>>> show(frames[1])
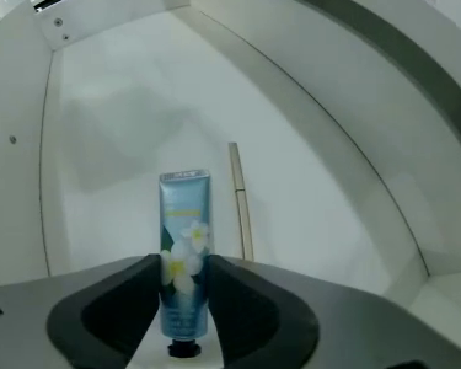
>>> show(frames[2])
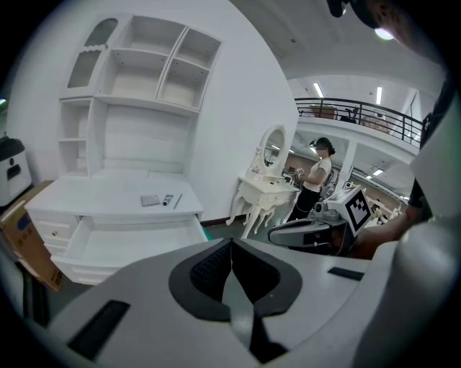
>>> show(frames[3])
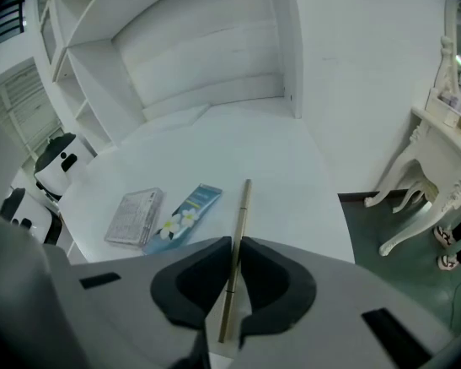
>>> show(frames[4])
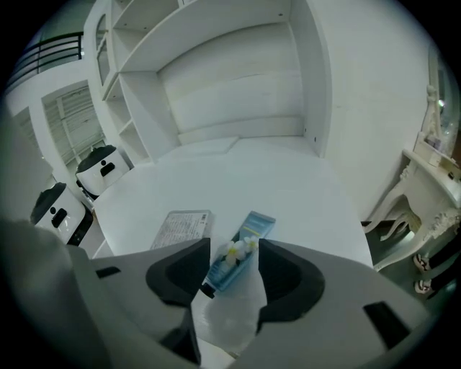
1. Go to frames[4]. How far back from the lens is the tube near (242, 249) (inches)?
About 4.2 inches
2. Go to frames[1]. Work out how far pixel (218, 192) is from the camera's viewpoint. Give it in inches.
About 5.5 inches
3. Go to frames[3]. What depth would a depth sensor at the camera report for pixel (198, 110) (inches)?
About 17.0 inches
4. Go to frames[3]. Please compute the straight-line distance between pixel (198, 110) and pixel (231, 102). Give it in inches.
About 5.2 inches
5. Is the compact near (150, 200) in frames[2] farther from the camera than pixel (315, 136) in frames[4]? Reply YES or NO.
YES
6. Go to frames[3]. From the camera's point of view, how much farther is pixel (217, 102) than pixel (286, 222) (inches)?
About 13.4 inches
